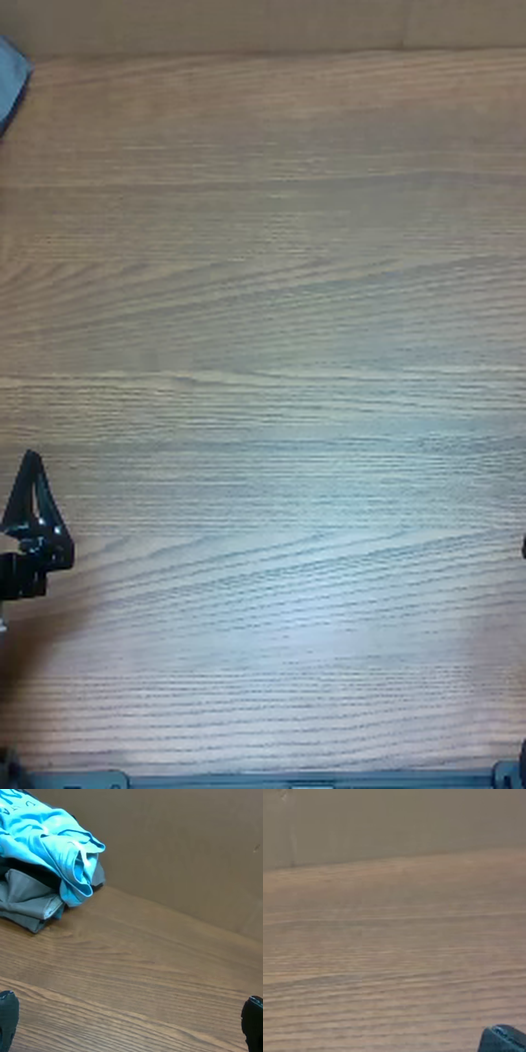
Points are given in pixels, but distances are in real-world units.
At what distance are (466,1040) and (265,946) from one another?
0.729ft

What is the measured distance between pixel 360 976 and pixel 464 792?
306 mm

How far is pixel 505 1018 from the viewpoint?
0.367 metres

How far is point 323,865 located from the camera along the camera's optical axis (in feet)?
2.065

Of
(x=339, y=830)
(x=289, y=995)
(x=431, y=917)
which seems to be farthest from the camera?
(x=339, y=830)

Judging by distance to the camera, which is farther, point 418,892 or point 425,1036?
point 418,892

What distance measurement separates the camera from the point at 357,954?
441 millimetres

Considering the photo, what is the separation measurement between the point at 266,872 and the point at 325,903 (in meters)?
0.147

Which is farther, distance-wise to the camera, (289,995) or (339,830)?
(339,830)

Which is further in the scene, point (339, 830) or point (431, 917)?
point (339, 830)

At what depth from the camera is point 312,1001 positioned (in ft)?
1.255

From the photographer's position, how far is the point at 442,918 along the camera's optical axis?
0.493 meters

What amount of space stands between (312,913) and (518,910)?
0.712 feet

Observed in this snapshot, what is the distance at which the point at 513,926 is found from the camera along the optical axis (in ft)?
1.559

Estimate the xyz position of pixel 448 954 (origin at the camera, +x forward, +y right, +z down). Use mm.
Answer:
(438, 46, 31)

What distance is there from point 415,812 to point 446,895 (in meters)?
0.134

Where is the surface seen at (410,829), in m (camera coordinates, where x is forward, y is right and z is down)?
(0.612, 0.019, -0.123)

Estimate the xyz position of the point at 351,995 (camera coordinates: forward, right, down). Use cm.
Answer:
(39.0, -3.8, 6.5)

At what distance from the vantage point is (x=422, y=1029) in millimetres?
356

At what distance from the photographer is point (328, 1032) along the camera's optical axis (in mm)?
352

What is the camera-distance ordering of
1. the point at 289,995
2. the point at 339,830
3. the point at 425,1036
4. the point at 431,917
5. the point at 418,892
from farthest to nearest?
the point at 339,830 → the point at 418,892 → the point at 431,917 → the point at 289,995 → the point at 425,1036

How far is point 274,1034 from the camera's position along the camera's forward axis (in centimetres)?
35.0

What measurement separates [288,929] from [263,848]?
17.9cm
